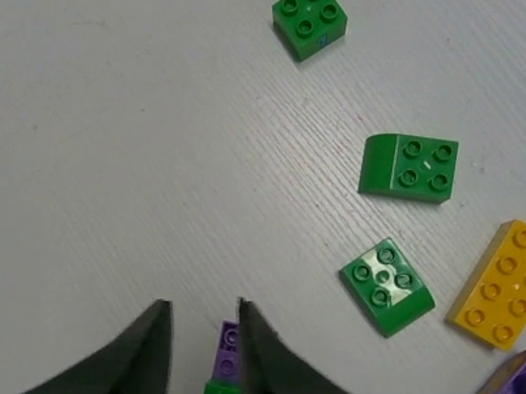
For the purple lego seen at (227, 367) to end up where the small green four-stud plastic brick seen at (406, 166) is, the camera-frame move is 10 cm to the right, 11 cm up and 1 cm back.
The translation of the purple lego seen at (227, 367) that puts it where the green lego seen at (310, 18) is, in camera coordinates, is 5 cm to the right, 20 cm up and 1 cm forward.
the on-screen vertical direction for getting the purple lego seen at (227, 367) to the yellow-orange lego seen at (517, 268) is up
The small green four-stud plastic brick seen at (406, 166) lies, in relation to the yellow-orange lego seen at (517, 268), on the left side of it in the image.
